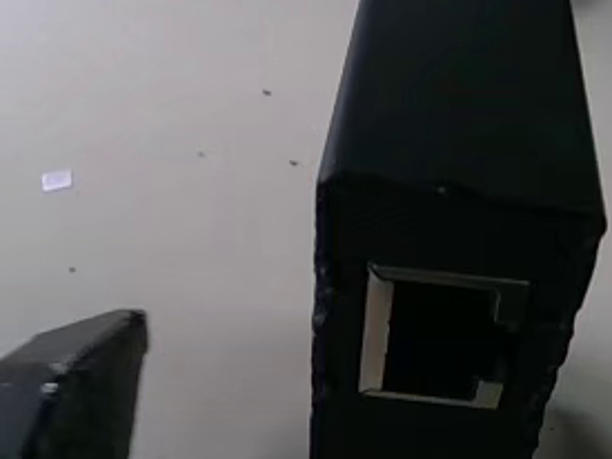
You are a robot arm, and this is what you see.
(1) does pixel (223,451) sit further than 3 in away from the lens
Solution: Yes
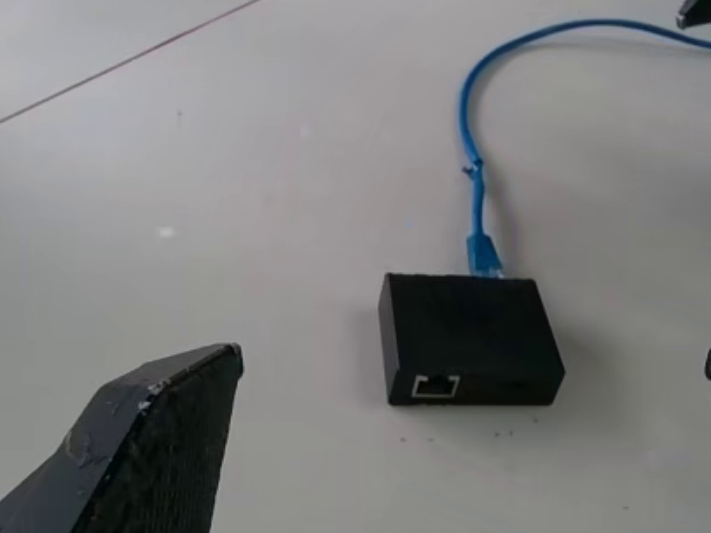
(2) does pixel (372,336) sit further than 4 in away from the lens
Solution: Yes
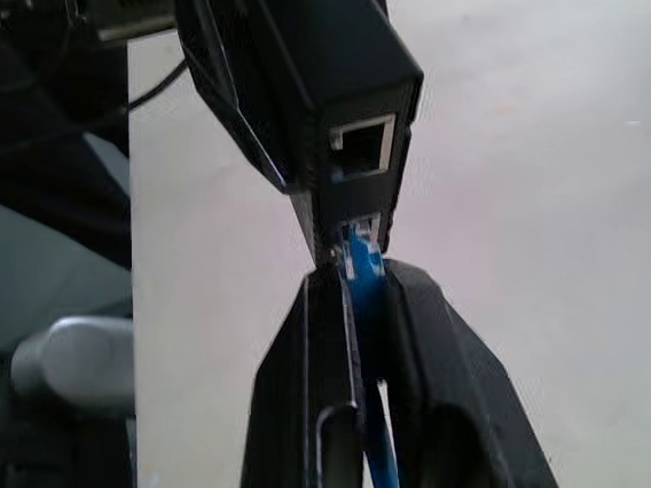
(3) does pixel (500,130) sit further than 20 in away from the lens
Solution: No
